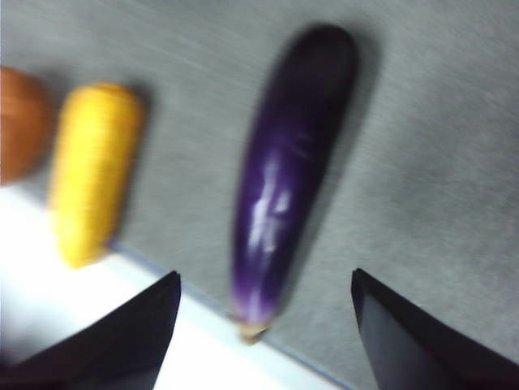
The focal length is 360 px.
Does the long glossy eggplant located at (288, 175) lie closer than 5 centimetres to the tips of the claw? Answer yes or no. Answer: no
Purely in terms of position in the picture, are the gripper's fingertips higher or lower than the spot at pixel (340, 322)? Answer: higher
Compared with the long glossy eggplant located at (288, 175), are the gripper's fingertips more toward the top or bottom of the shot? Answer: bottom
